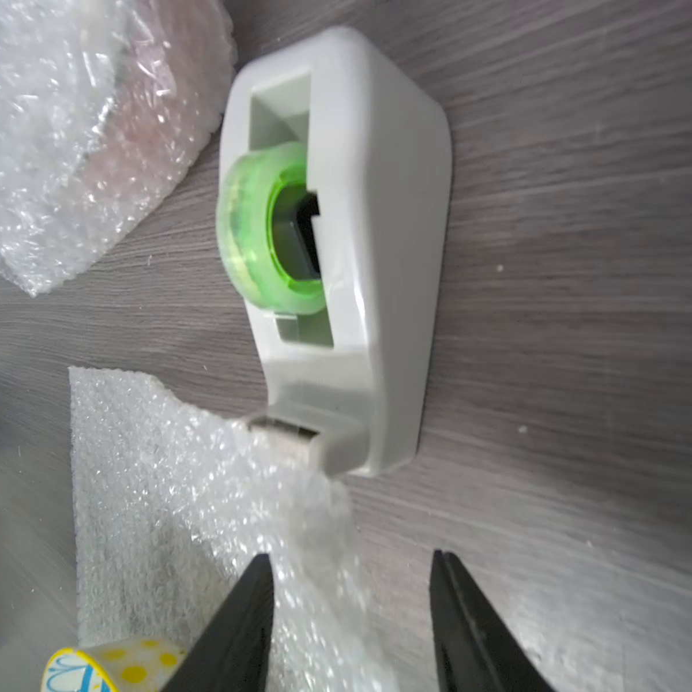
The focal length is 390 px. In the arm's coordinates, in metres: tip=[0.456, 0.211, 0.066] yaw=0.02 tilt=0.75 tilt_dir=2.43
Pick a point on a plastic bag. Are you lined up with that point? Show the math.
Plastic bag: at (86, 113)
Where the gripper would land if lowered straight down: (444, 508)
Gap right in the image ≈ -0.095 m
Gap up in the image ≈ 0.123 m
Image right, in the arm's axes = (cos(yaw), sin(yaw)) = (cos(0.02), sin(0.02)) = (1.000, 0.020)
Image up, in the arm's axes = (-sin(yaw), cos(yaw)) = (-0.020, 1.000)
Move = gap right · image right + gap up · image up = -0.095 · (1.000, 0.020) + 0.123 · (-0.020, 1.000) = (-0.097, 0.121) m
Goal = tip + move = (0.456, 0.211) + (-0.097, 0.121) = (0.359, 0.332) m
Length of the move = √((-0.097)² + 0.121²) = 0.155 m
Lined up (within 0.02 m)? 0.155 ≥ 0.02, so no
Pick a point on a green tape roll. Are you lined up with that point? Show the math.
Green tape roll: at (267, 176)
Where the gripper would land if lowered straight down: (444, 508)
Gap right in the image ≈ -0.025 m
Gap up in the image ≈ 0.093 m
Image right, in the arm's axes = (cos(yaw), sin(yaw)) = (cos(0.02), sin(0.02)) = (1.000, 0.020)
Image up, in the arm's axes = (-sin(yaw), cos(yaw)) = (-0.020, 1.000)
Move = gap right · image right + gap up · image up = -0.025 · (1.000, 0.020) + 0.093 · (-0.020, 1.000) = (-0.027, 0.092) m
Goal = tip + move = (0.456, 0.211) + (-0.027, 0.092) = (0.429, 0.303) m
Length of the move = √((-0.027)² + 0.092²) = 0.096 m
Lined up (within 0.02 m)? 0.096 ≥ 0.02, so no
